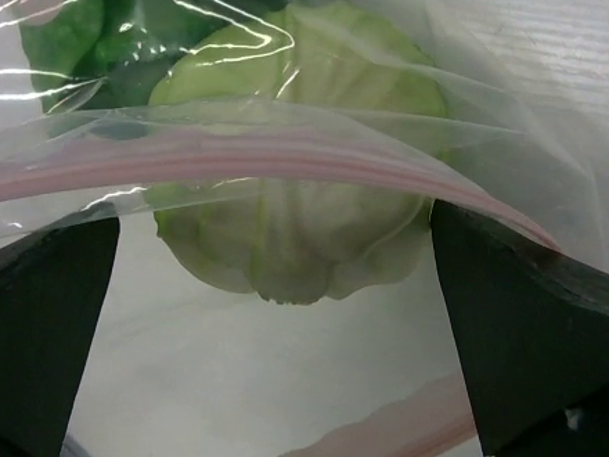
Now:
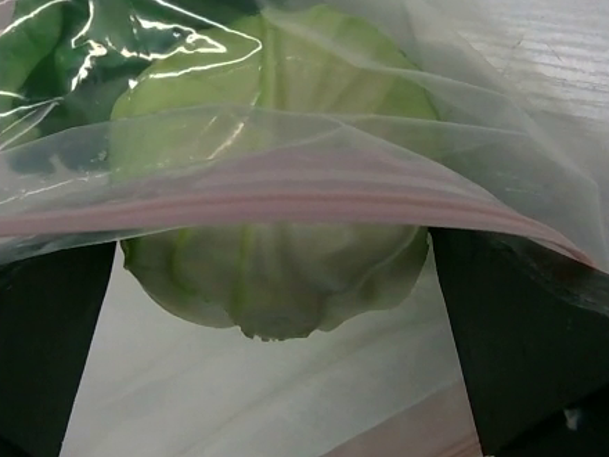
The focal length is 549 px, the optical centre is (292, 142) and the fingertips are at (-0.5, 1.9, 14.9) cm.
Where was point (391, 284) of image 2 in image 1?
[393, 259]
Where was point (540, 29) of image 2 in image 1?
[518, 18]
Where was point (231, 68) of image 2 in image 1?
[258, 60]
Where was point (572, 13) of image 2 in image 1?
[546, 3]
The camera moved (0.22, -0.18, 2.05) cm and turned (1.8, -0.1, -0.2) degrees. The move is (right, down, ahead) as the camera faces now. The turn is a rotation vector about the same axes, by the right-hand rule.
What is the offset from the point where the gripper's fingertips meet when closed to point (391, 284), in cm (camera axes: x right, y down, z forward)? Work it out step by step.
Match in image 1: (393, 259)
Lens distortion: small
Without the rotation = (393, 259) rotated by (-1.8, 0.1, 0.2) degrees = (394, 278)
Parallax in y = 278 - 284 = -6 px, too small to triangulate
Estimated depth ≈ 13.1 cm
Right of the camera = (x - centre x) * depth / focal length = (391 - 292) * 13.1 / 549 = 2.4 cm
Down from the camera = (y - centre y) * depth / focal length = (284 - 142) * 13.1 / 549 = 3.4 cm
Offset = (right, down, depth) - fingertips = (2.4, 3.4, 13.1) - (-0.5, 1.9, 14.9) = (2.9, 1.5, -1.8) cm
Between the fingers? maybe
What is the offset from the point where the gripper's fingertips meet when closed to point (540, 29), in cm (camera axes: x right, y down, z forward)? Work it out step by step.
Match in image 1: (518, 18)
Lens distortion: small
Without the rotation = (518, 18) rotated by (-1.8, 0.1, 0.2) degrees = (518, 37)
Parallax in x = 518 - 540 = -22 px
Pixels from centre = 518 - 292 = 226 px
Depth = (focal length * move right - pixels from centre * move ahead) / parallax = (549 * 0.22 - 226 * 2.05) / (-22) = (120.78 - 463.3) / (-22) = -342.52 / (-22) = 15.6 cm
Right of the camera = (x - centre x) * depth / focal length = (540 - 292) * 15.6 / 549 = 7.0 cm
Down from the camera = (y - centre y) * depth / focal length = (29 - 142) * 15.6 / 549 = -3.2 cm
Offset = (right, down, depth) - fingertips = (7.0, -3.2, 15.6) - (-0.5, 1.9, 14.9) = (7.5, -5.1, 0.7) cm
Between the fingers? no
